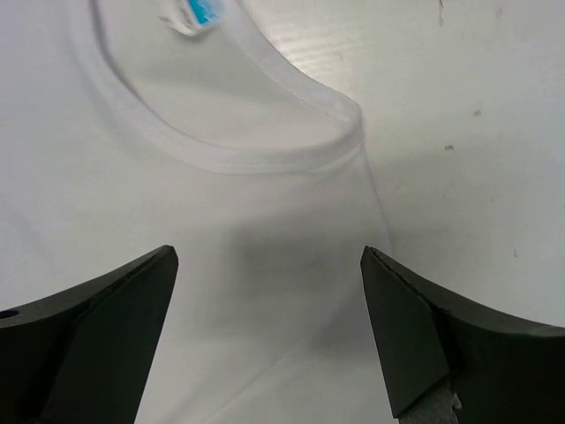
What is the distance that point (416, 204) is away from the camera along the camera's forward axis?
0.632 feet

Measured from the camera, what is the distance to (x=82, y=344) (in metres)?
0.081

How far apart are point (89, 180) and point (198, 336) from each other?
0.374 feet

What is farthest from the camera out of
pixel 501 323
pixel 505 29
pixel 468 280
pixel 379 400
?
pixel 379 400

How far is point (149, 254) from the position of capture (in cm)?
13.0

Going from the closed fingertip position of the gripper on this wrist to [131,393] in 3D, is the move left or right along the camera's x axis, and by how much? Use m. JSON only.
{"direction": "left", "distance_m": 0.041}

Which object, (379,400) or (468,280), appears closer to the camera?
(468,280)

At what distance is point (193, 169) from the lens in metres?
0.193

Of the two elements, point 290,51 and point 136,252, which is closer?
point 290,51

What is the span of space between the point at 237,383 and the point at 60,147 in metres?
0.179

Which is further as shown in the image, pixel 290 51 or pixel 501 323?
pixel 290 51

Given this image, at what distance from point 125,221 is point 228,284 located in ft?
0.232

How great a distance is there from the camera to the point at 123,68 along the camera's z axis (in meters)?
0.182

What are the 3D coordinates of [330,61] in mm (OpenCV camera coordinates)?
(25, -80, 177)

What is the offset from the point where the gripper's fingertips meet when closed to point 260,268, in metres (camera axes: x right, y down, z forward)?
(-0.006, 0.014, 0.056)

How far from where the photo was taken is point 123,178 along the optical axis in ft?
0.643

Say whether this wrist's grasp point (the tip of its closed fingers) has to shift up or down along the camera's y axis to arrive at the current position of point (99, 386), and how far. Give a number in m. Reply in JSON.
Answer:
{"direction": "down", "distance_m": 0.027}

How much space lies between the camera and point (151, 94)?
18.5 centimetres

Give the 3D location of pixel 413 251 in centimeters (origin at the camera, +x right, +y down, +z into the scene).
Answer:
(7.6, 2.0, 19.9)

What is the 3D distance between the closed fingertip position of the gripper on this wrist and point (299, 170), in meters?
0.061

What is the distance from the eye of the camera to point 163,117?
0.615 feet

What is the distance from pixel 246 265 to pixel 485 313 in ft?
0.470

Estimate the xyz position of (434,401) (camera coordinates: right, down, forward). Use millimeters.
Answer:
(36, 44, 81)

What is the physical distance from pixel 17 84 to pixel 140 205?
0.091 meters

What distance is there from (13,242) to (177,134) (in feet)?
0.402

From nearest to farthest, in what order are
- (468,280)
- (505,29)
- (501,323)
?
(501,323) < (505,29) < (468,280)

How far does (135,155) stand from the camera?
0.632ft
